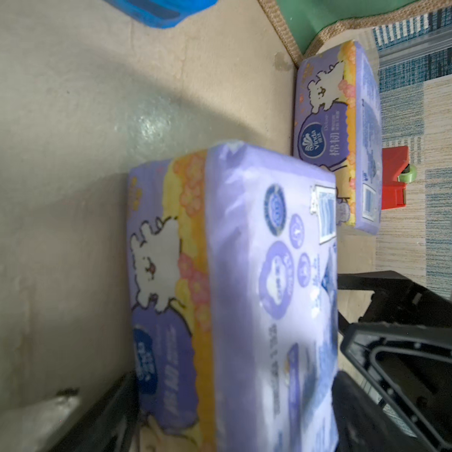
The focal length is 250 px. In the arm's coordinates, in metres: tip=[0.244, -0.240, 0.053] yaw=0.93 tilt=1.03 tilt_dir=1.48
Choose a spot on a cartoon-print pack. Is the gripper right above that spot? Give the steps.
Cartoon-print pack: at (338, 121)
Where the gripper would land: (239, 362)
Gap right in the picture: about 0.111 m
Gap up in the picture: about 0.117 m
Picture right, in the arm's axes = (cos(yaw), sin(yaw)) = (cos(0.93), sin(0.93)) = (0.598, 0.802)
Picture up, in the arm's axes = (-sin(yaw), cos(yaw)) = (-0.802, 0.598)
Move = gap right * picture right + gap up * picture up = 0.111 * (0.598, 0.802) + 0.117 * (-0.802, 0.598) = (-0.027, 0.159) m
New position = tip + move = (0.244, -0.240) + (-0.027, 0.159) = (0.217, -0.081) m
Distance to move = sqrt((-0.027)^2 + 0.159^2) = 0.161 m
Lined up (within 0.02 m)? 0.161 >= 0.02, so no
